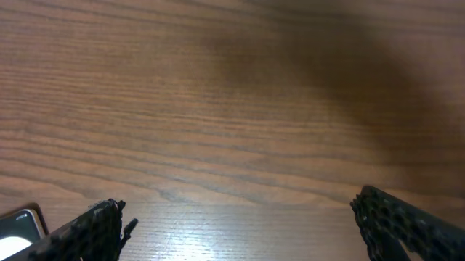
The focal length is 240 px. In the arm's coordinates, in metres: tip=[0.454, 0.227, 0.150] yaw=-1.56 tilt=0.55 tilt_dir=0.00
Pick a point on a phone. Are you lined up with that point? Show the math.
Phone: pixel (23, 228)
Spot straight below the gripper: (230, 179)
Offset right in the image ≈ -0.208 m
Offset up in the image ≈ -0.050 m
Image right, in the arm's axes = (cos(yaw), sin(yaw)) = (cos(-1.56), sin(-1.56)) = (0.011, -1.000)
Image up, in the arm's axes = (-sin(yaw), cos(yaw)) = (1.000, 0.011)
Move = offset right × image right + offset up × image up = -0.208 × (0.011, -1.000) + (-0.050) × (1.000, 0.011) = (-0.052, 0.207) m
Target = tip + move = (0.454, 0.227) + (-0.052, 0.207) = (0.402, 0.434) m
Length of the move = √((-0.052)² + 0.207²) = 0.213 m
Lined up (within 0.02 m)? 0.213 ≥ 0.02, so no
